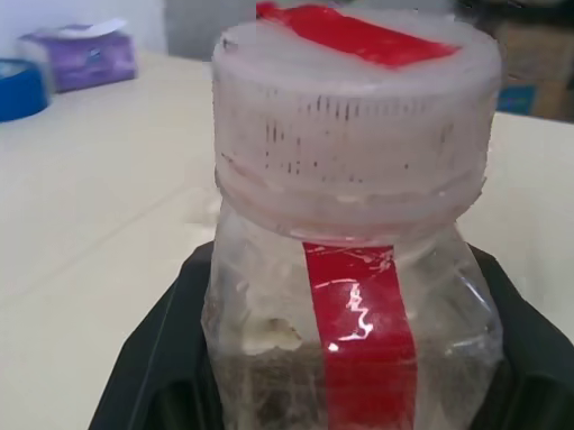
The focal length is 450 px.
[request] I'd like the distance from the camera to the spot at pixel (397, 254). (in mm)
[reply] approximately 61 mm
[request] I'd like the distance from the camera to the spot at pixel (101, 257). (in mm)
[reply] approximately 298 mm
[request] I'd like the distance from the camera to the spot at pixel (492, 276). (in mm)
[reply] approximately 73 mm
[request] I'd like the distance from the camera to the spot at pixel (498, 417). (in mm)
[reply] approximately 61 mm
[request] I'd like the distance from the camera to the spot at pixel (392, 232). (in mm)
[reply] approximately 60 mm
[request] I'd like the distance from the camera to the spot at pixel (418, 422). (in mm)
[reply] approximately 61 mm
